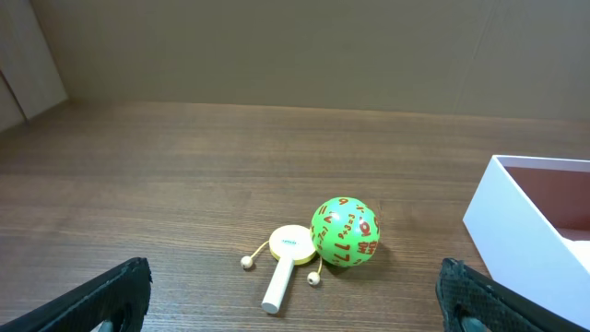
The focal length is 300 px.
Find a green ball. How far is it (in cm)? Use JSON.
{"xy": [345, 225], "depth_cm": 26.2}
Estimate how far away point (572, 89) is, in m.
0.561
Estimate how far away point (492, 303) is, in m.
0.069
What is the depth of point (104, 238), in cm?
32.5
